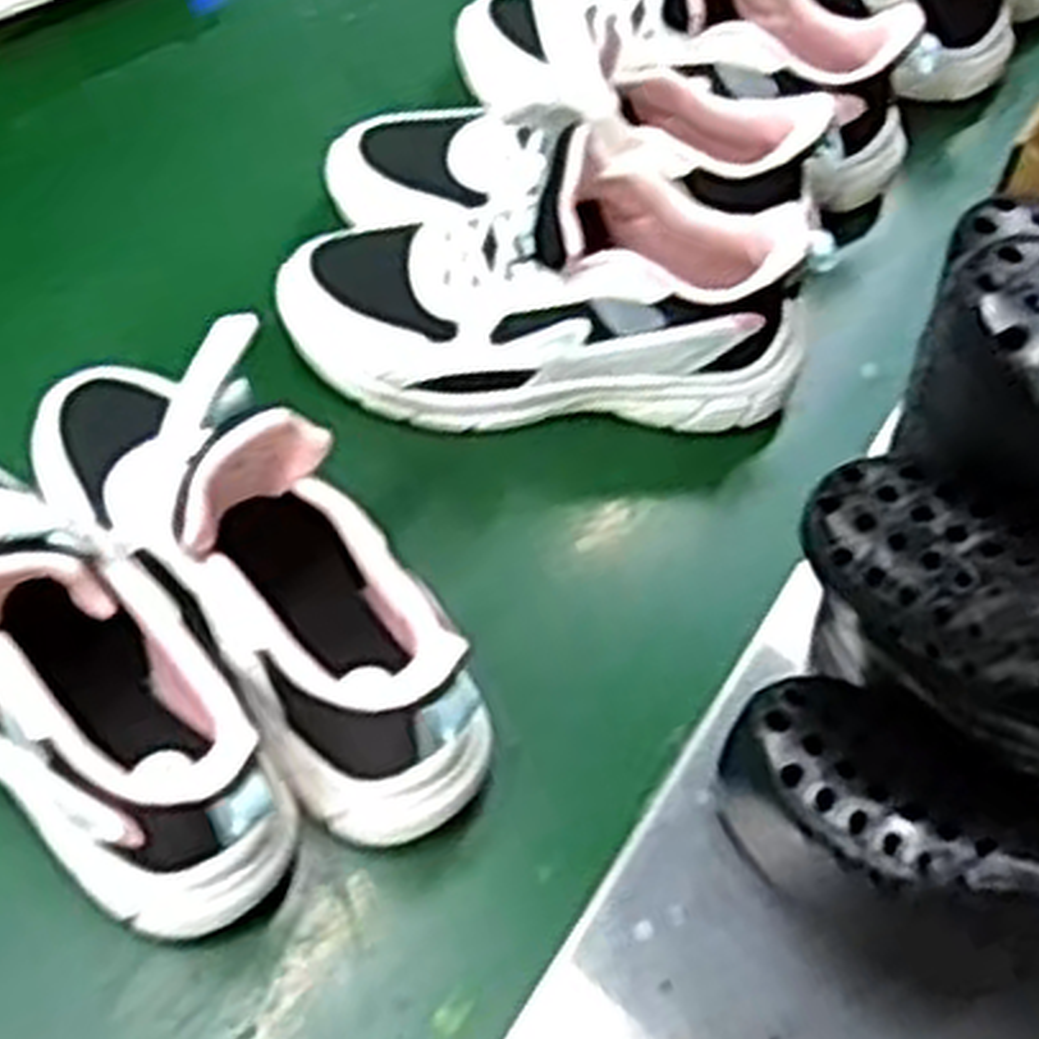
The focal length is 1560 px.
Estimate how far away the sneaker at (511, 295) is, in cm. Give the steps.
Edges: (275, 275), (805, 275)
True size across the line of sight ≈ 26.4 cm
Size in pixels = 805 - 275 = 530 px
Depth = focal length × true size / size in pixels = 1560 × 26.4 / 530 = 77.7 cm
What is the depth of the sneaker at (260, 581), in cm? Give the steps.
Edges: (107, 366), (417, 842)
True size across the line of sight ≈ 23.5 cm
Size in pixels = √((417 - 107)² + (842 - 366)²) = 568 px
Depth = focal length × true size / size in pixels = 1560 × 23.5 / 568 = 64.5 cm
